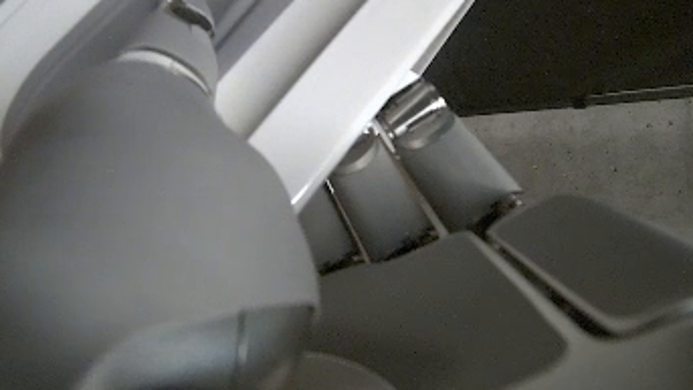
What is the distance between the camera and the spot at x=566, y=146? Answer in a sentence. The depth at the spot at x=566, y=146 is 1.108 metres.
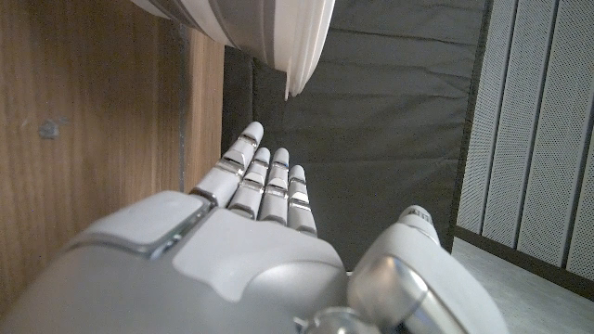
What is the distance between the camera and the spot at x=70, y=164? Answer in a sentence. The depth at the spot at x=70, y=164 is 0.168 metres.
